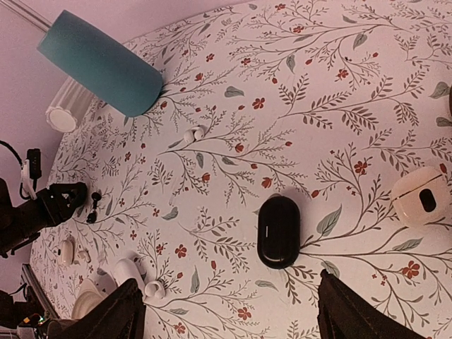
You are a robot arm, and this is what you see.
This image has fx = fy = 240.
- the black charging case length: 6.6 centimetres
